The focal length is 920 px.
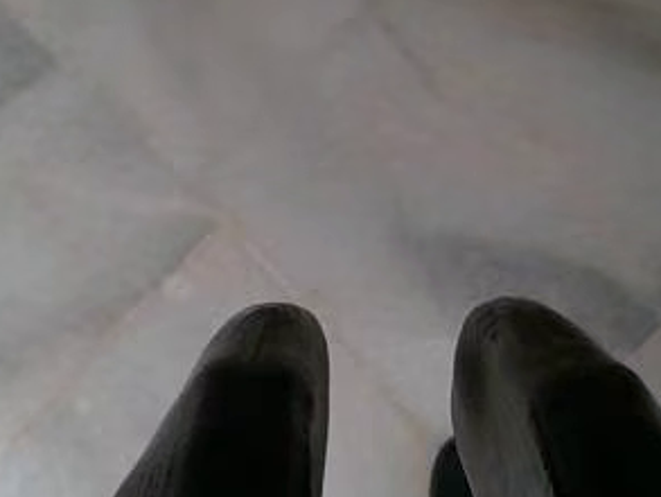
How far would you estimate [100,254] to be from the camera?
2.192 ft

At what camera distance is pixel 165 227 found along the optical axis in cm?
66.8

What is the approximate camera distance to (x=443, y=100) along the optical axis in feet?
2.195

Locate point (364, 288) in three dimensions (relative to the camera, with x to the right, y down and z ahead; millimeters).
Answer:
(24, 29, 653)

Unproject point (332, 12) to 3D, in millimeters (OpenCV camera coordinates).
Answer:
(2, -174, 683)

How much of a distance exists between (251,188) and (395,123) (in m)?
0.115

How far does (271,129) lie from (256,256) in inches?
3.68

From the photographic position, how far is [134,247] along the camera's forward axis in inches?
26.26

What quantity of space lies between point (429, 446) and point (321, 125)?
0.241 metres

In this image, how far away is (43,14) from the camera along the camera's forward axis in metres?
0.699

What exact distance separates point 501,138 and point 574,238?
8.8cm

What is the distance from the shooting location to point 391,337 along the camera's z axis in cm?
64.7

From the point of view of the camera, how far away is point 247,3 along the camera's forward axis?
27.06 inches

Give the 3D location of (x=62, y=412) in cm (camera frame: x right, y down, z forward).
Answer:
(-19.2, 11.8, 65.4)

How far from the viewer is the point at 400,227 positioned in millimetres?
658

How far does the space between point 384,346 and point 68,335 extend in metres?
0.228

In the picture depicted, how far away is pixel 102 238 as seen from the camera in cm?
66.9

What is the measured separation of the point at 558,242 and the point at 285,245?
194 mm
